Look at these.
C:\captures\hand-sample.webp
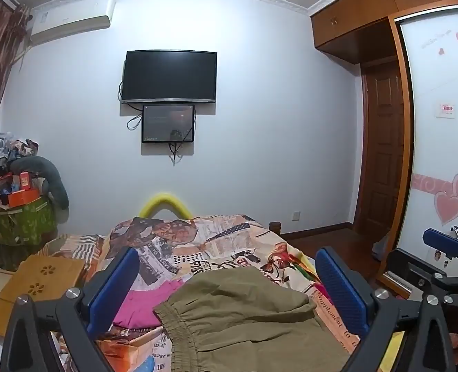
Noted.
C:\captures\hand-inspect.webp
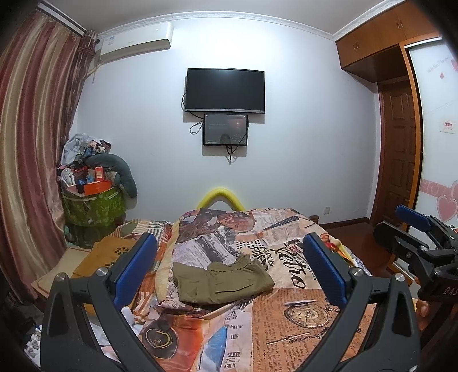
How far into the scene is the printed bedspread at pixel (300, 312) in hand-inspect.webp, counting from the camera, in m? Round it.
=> 0.4 metres.
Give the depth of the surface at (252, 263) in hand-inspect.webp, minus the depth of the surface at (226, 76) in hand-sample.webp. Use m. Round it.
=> -1.0 metres.
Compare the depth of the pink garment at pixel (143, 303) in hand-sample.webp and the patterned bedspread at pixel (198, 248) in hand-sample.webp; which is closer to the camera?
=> The pink garment.
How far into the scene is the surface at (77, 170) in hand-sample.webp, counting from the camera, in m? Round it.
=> 1.4 metres.
